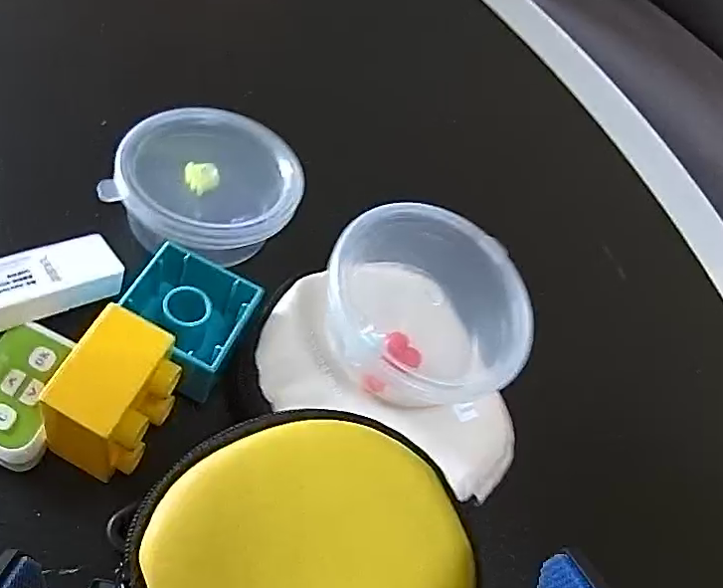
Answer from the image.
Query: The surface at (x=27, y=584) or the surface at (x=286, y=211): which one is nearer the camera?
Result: the surface at (x=27, y=584)
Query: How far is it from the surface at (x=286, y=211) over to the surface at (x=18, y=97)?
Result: 13.0 cm
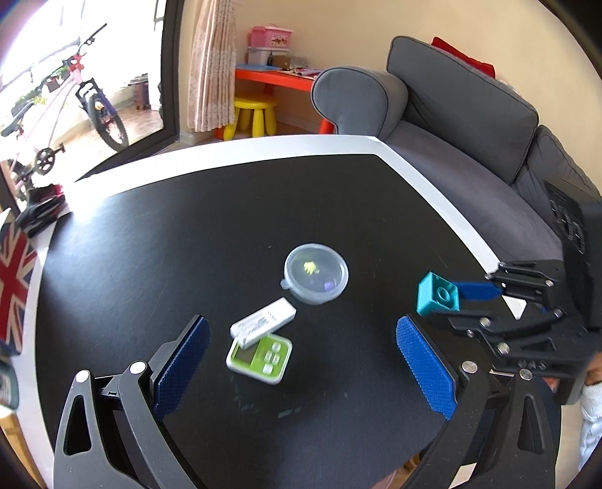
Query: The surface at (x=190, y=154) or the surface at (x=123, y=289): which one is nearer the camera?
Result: the surface at (x=123, y=289)
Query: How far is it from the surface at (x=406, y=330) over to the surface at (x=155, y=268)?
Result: 23.3 cm
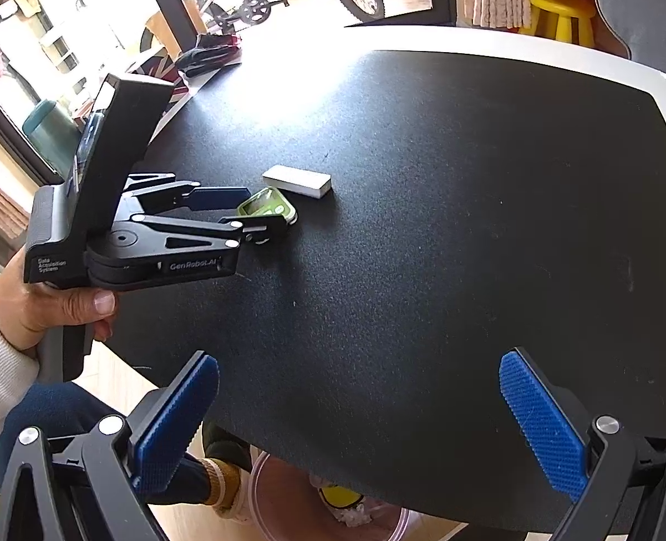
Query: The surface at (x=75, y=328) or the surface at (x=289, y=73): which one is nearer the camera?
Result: the surface at (x=75, y=328)
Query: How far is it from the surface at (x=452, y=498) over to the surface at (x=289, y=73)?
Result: 47.3 cm
